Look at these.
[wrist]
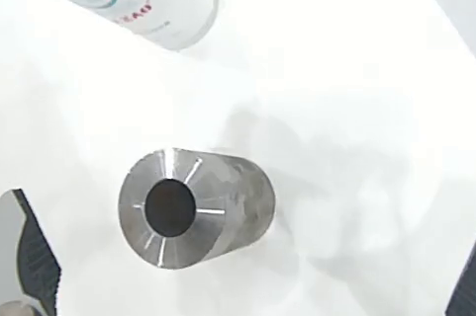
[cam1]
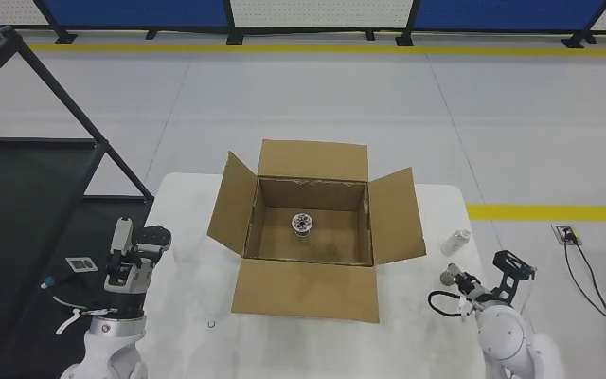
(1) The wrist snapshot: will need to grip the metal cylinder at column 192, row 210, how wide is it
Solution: 0.033 m.
